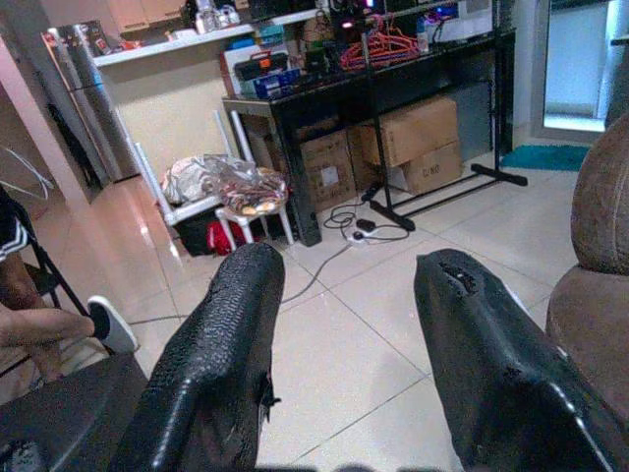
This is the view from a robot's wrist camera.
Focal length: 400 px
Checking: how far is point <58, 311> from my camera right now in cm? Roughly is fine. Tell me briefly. The camera is 120 centimeters from point <58, 311>.
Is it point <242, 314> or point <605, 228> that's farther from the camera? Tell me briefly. Point <605, 228>, by depth.
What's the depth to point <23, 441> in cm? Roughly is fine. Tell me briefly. It's 79 centimeters away.
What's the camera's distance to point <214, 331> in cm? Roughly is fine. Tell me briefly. Looks like 6 centimeters.
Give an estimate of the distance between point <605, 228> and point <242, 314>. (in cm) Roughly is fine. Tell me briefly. The distance is about 86 centimeters.
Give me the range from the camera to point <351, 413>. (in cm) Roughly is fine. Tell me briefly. It's 108 centimeters away.
